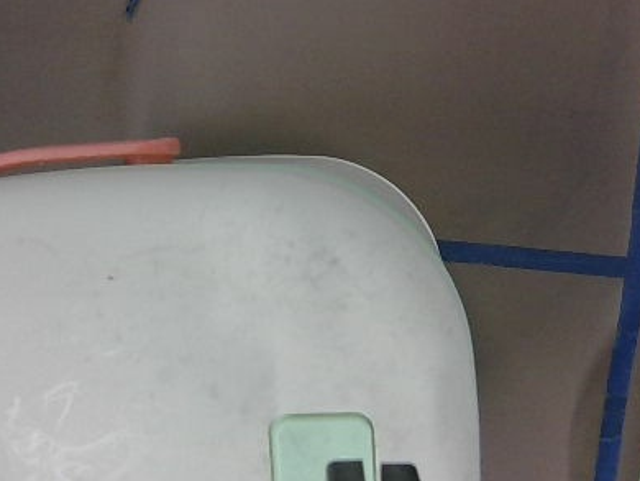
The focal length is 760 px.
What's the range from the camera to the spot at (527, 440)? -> Approximately 372 millimeters
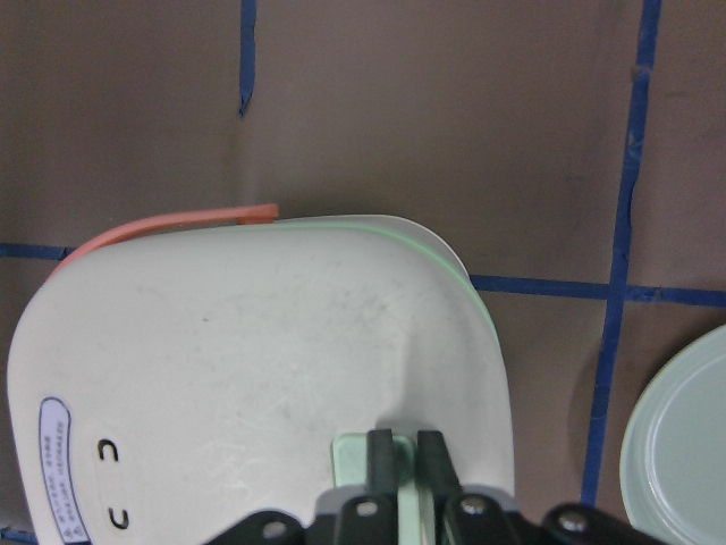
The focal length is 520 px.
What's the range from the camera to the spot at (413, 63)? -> Approximately 323 millimeters
